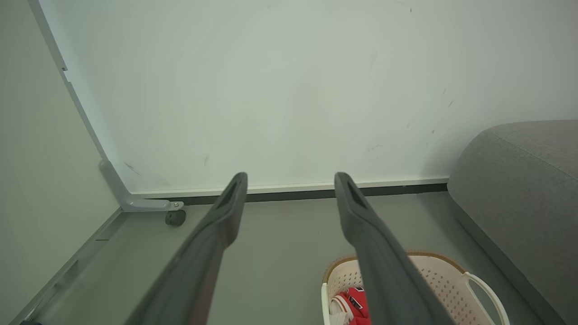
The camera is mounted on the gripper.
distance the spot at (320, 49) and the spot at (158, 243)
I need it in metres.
The real-world distance between the spot at (320, 49) and the spot at (158, 243) is approximately 0.756 m.
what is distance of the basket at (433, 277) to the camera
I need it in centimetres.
The basket at (433, 277) has a depth from the camera of 47.4 cm.
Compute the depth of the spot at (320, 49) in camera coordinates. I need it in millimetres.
The range from the camera to the spot at (320, 49) is 572 mm.
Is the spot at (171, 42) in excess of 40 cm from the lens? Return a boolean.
true
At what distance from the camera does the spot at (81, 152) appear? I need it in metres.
The z-distance from the camera to the spot at (81, 152) is 0.563 m.
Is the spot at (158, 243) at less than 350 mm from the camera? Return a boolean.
false
